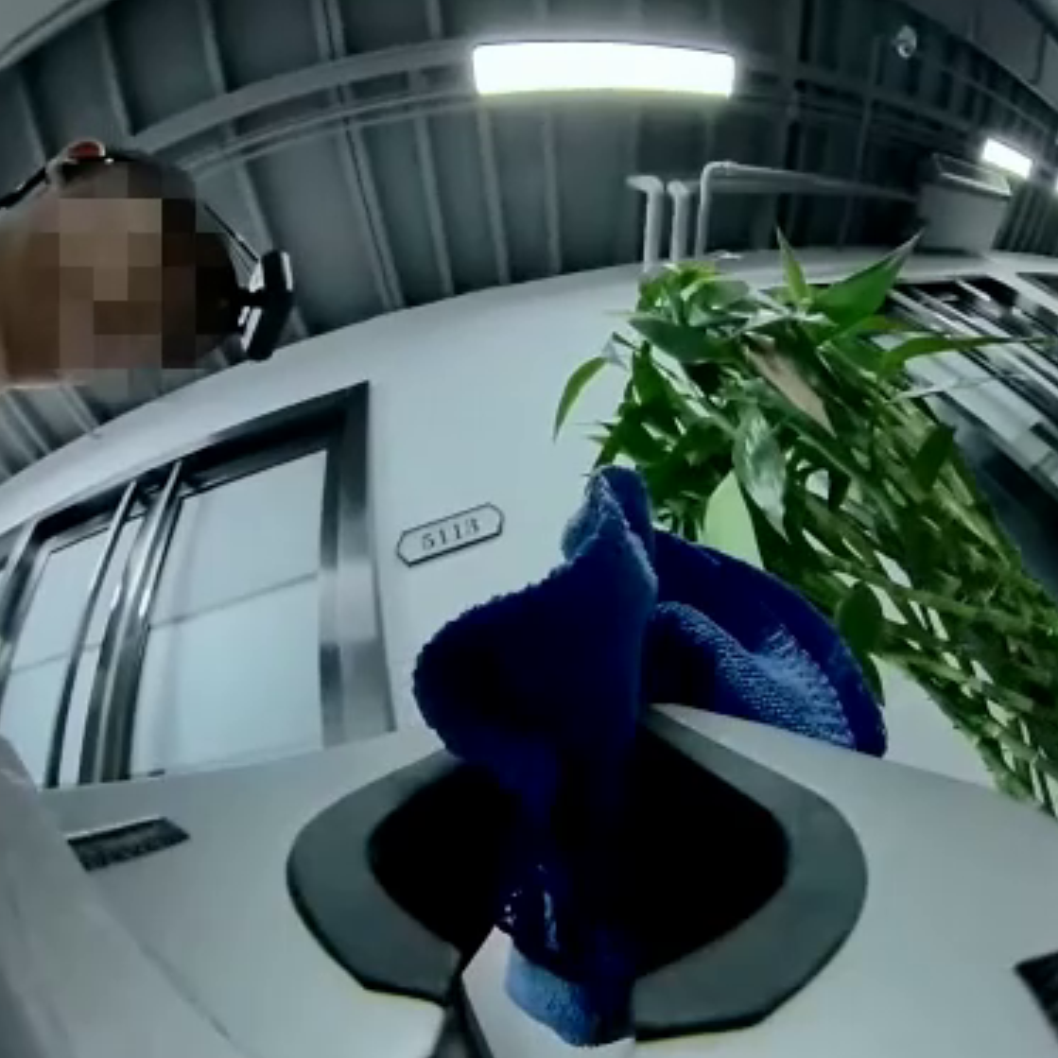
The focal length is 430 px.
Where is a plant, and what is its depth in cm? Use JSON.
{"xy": [775, 395], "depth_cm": 42.2}
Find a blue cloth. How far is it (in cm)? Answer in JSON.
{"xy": [537, 687], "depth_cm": 7.8}
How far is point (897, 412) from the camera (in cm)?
40.9
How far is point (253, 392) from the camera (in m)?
1.584
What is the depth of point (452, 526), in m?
1.022
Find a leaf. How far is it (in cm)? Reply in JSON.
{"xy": [755, 449], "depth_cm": 37.0}
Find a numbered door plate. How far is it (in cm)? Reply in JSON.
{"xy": [472, 526], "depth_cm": 102.2}
